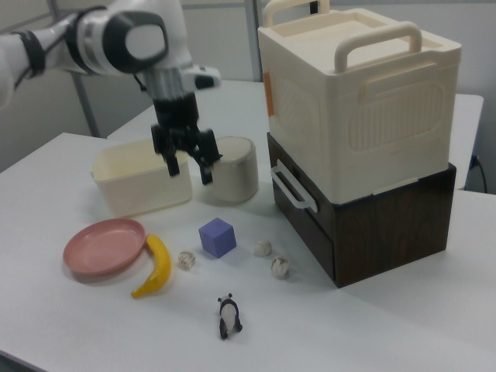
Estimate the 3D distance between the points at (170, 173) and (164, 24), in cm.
29.1
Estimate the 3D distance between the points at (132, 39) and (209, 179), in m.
0.28
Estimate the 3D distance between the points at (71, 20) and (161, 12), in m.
0.14
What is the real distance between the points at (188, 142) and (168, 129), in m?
0.05
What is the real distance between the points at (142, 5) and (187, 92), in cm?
16.1
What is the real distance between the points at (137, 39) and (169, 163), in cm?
27.8
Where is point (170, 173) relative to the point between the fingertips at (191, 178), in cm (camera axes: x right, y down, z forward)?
-4.1, -0.9, 1.8
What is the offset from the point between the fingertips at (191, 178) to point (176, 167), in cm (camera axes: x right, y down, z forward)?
-3.2, -2.3, 2.4
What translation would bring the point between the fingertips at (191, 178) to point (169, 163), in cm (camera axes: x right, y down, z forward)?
-4.3, -2.9, 0.9
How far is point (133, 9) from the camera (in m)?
0.70
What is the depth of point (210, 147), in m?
0.82
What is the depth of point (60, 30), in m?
0.73
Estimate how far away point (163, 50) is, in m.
0.73
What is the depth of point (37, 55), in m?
0.70
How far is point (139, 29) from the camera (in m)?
0.69
